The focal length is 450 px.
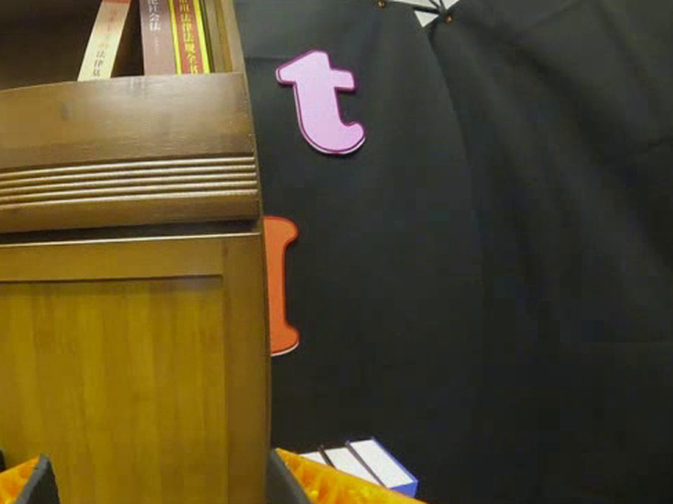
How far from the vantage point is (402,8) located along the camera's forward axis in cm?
113.3

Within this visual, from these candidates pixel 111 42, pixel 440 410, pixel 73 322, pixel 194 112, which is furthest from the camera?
pixel 440 410

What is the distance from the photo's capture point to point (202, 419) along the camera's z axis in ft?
1.077

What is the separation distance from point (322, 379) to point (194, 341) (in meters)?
0.628

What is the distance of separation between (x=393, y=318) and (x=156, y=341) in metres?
0.704

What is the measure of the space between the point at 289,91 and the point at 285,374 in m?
0.700

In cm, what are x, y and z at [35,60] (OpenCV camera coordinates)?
(-51.6, -42.4, 60.5)

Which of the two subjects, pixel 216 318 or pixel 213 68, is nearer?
pixel 216 318

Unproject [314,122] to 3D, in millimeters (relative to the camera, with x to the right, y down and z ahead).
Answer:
(-33, -324, 958)

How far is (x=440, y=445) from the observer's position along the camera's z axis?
97.3 cm

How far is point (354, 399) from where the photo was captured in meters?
0.927

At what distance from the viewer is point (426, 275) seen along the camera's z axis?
99.6 centimetres

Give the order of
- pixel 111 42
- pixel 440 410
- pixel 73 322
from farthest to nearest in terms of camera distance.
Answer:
1. pixel 440 410
2. pixel 111 42
3. pixel 73 322

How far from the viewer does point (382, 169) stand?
995 millimetres

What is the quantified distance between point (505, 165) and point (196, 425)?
93.2cm

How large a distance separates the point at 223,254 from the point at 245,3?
97.0cm

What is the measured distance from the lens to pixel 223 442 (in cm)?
33.3

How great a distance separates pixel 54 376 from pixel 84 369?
28 mm

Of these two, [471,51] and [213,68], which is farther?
[471,51]

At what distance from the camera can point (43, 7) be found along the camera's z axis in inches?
22.57

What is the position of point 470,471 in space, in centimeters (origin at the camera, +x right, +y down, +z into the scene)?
(40.3, 59.1, 96.6)

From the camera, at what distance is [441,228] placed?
1019 millimetres

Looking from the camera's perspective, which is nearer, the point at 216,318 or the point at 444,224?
the point at 216,318
